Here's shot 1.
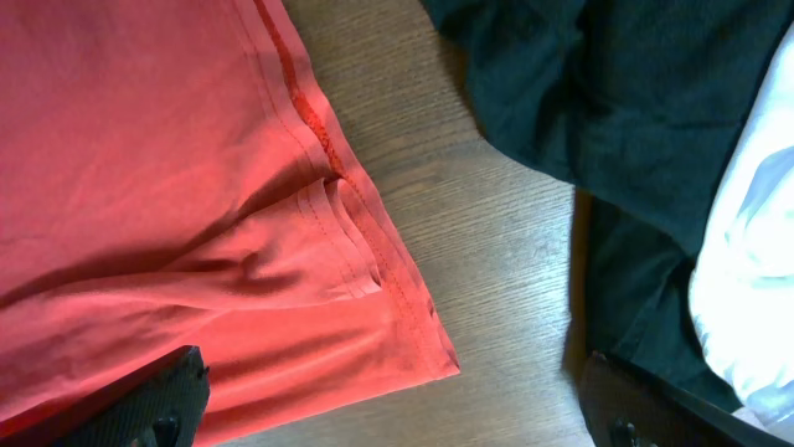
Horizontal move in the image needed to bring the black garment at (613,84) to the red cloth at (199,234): left.
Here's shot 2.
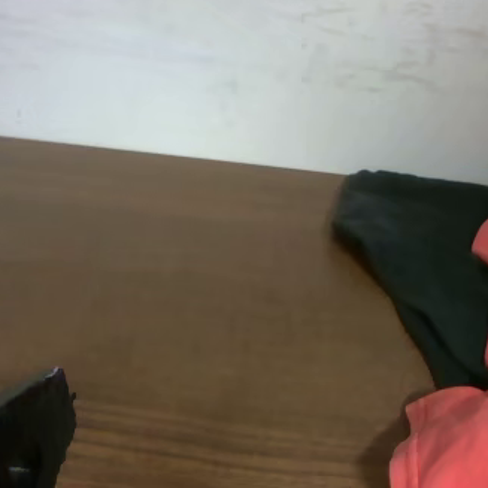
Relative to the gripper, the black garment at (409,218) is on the right.
